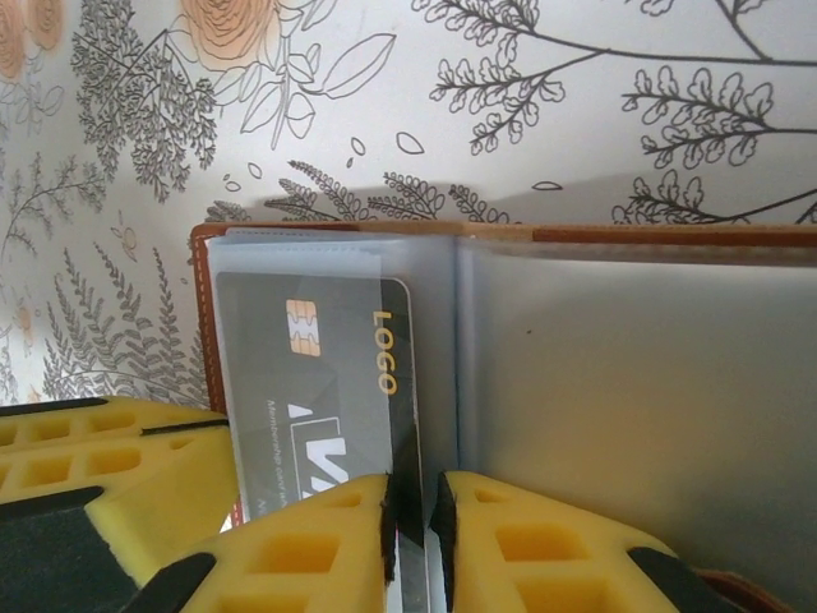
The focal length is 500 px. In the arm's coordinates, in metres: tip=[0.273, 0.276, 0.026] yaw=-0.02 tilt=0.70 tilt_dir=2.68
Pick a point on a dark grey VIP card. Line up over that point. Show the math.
Dark grey VIP card: pixel (315, 348)
Going straight down, the gripper lands at: (418, 496)
Gap right in the picture ≈ -0.020 m
Gap up in the picture ≈ 0.028 m
Picture right, in the arm's axes = (cos(yaw), sin(yaw)) = (cos(-0.02), sin(-0.02)) = (1.000, -0.020)
Picture up, in the arm's axes = (-sin(yaw), cos(yaw)) = (0.020, 1.000)
Move = gap right × picture right + gap up × picture up = -0.020 × (1.000, -0.020) + 0.028 × (0.020, 1.000) = (-0.019, 0.028) m
New position = tip + move = (0.273, 0.276) + (-0.019, 0.028) = (0.254, 0.304) m
Length of the move = √((-0.019)² + 0.028²) = 0.034 m
Lined up already (within 0.02 m)? 0.034 ≥ 0.02, so no
